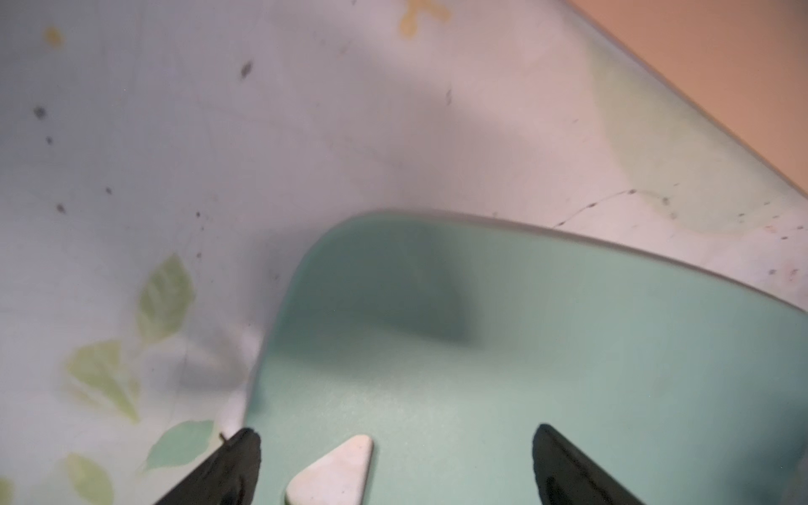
Robot, how far are your fingertips from the green board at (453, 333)? Use inches.
1.7 inches
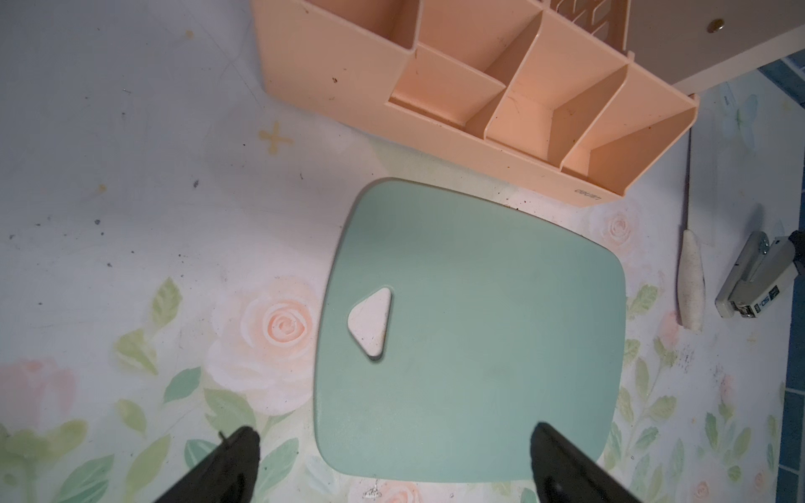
Robot, how far are your fingertips from the green board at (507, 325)? Use inches.
8.5 inches
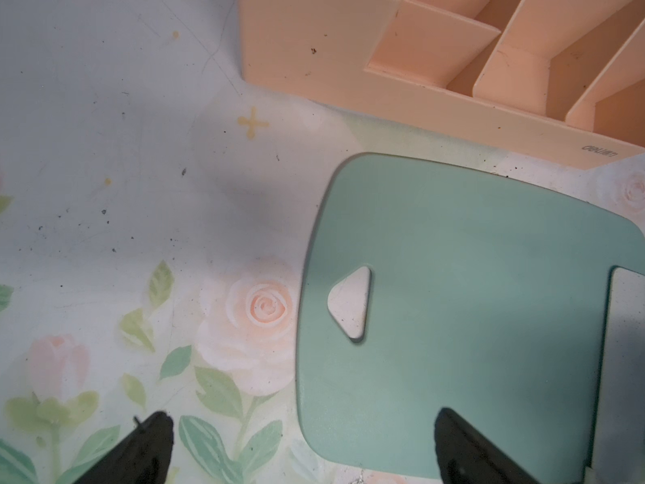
Robot, how far are your fingertips from the peach file organizer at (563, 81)? Use inches.
11.5 inches
